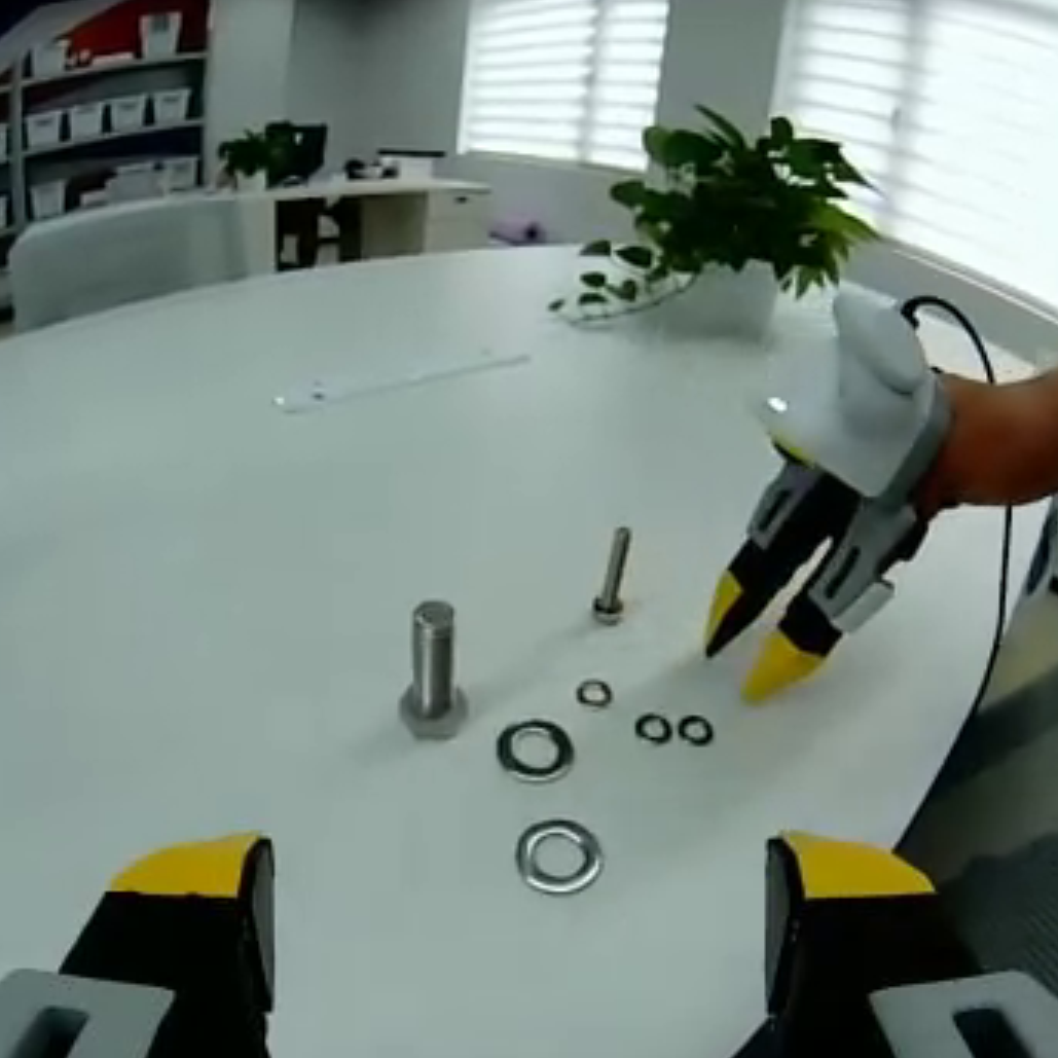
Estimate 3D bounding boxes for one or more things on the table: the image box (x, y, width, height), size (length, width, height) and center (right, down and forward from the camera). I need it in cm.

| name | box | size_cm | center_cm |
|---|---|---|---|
| large metal bolt | [398, 601, 68, 139] | [3.0, 1.8, 6.6] | [-4.2, 6.6, 28.3] |

